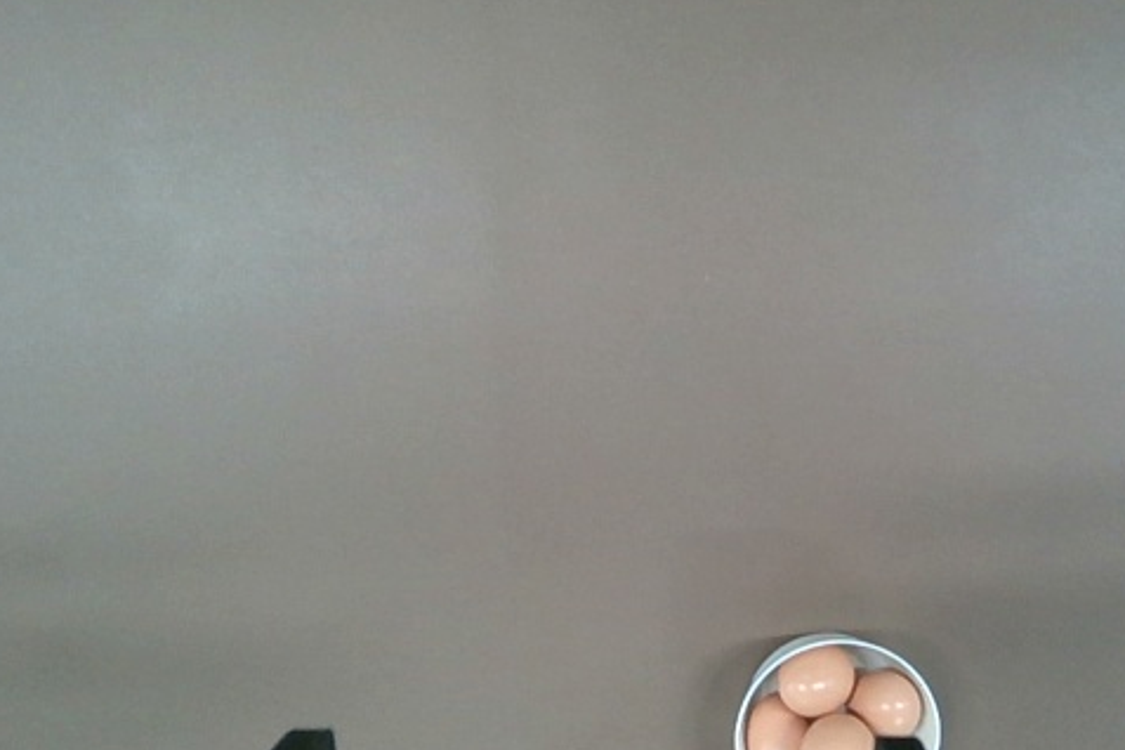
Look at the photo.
[request] To grab the egg at (817, 680), should the gripper move toward the left or right side of the image?
[reply] right
[request] Which side of the frame, right or left, is free of the egg at (817, 680)?
[reply] left
